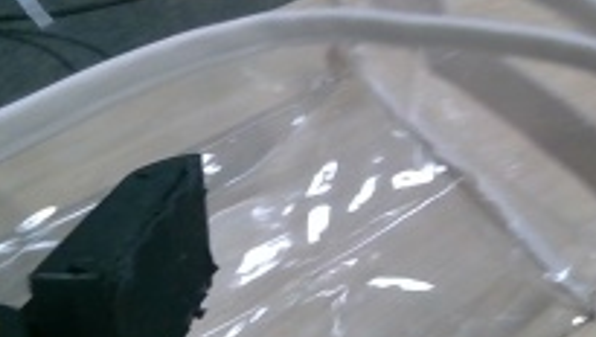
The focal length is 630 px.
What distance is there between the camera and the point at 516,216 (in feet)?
1.115

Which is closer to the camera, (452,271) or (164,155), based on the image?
(452,271)

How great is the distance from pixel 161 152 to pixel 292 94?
8.5cm

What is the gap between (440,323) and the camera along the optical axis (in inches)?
12.02

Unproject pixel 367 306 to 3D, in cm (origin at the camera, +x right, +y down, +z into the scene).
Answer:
(3.5, 6.8, 31.0)

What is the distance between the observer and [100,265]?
0.228 ft

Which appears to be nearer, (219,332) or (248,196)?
(219,332)

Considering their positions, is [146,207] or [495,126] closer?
[146,207]

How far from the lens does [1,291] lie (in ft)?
1.029

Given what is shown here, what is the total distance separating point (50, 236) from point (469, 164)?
0.747ft

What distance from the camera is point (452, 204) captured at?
344mm

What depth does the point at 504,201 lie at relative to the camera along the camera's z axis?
34.5cm

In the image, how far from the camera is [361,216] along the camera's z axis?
13.35 inches

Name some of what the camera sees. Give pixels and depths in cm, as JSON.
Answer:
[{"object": "bag", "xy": [356, 297], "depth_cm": 31.3}]

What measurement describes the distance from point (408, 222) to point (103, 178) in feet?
0.544

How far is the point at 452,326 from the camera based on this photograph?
0.999ft

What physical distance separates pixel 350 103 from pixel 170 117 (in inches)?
4.19

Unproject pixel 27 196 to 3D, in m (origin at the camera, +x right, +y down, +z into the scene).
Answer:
(-0.140, 0.014, 0.345)
